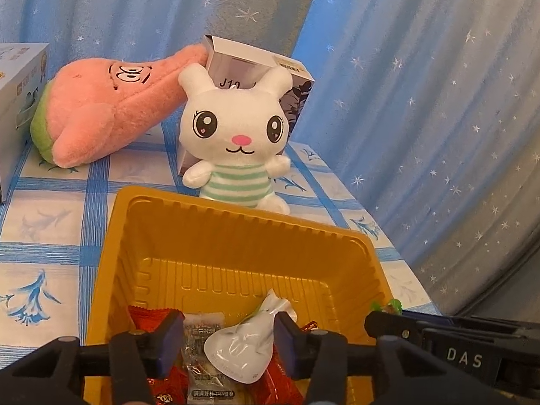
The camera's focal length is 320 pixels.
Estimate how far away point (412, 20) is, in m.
0.43
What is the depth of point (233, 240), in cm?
31.1
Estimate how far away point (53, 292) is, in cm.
25.2
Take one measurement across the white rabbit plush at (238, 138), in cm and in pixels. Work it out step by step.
True span ≈ 11.7 cm
Endpoints: (179, 137), (286, 139)
Span in the image = √((286 − 179)² + (139 − 137)²) = 107 px
